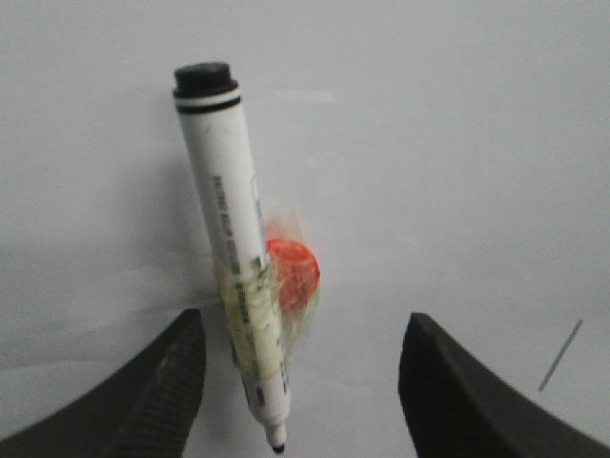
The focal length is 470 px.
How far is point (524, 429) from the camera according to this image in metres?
0.069

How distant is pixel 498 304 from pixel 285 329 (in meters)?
0.098

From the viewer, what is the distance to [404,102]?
0.145 metres

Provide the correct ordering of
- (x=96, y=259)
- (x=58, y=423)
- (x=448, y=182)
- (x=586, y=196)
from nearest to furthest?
1. (x=58, y=423)
2. (x=96, y=259)
3. (x=448, y=182)
4. (x=586, y=196)

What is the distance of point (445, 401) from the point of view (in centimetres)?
8.7

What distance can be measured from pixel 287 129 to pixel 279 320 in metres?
0.060

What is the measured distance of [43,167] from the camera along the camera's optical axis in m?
0.123

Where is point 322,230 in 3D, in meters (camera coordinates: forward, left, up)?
(0.157, -0.006, -0.007)

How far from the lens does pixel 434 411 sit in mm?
92

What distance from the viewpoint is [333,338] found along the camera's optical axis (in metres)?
0.180

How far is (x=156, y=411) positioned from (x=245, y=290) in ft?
0.184

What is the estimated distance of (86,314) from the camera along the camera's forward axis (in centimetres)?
14.6

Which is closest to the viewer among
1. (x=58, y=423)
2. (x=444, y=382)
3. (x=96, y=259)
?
(x=58, y=423)

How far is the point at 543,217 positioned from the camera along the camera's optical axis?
0.607ft

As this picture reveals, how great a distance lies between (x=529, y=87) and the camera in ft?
0.513

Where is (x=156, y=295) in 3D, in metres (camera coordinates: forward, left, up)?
(0.150, 0.047, -0.027)

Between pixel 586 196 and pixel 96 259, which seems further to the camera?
pixel 586 196

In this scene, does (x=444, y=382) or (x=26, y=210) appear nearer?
(x=444, y=382)

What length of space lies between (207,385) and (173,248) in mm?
60

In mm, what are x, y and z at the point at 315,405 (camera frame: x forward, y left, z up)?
(194, -4, -80)

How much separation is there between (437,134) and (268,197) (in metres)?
0.059

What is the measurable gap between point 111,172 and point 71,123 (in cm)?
1.6
